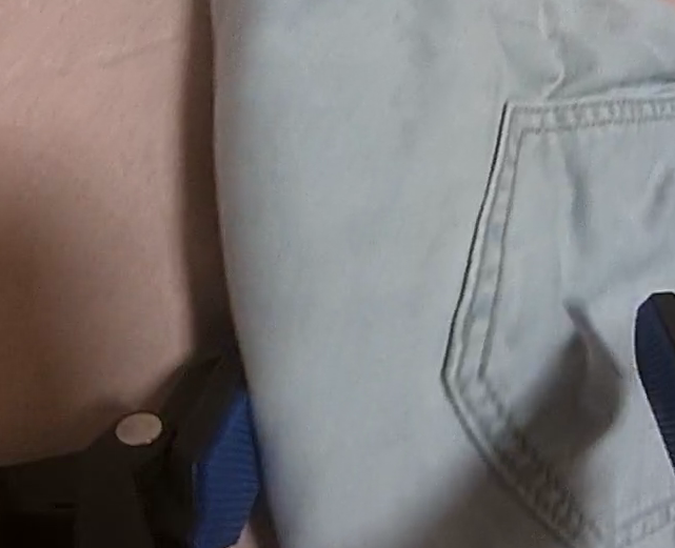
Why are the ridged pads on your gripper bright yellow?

They're blue, not yellow.

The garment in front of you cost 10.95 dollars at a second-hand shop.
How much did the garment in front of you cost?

10.95 dollars

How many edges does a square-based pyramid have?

Eight edges

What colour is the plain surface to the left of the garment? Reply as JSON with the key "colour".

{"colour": "pinkish beige"}

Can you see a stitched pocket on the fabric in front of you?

Yes, there is a stitched pocket on the right side of the view.

Which is more close to camera, point (21, 509) or the light-blue denim pants seen at (435, 211)?

point (21, 509)

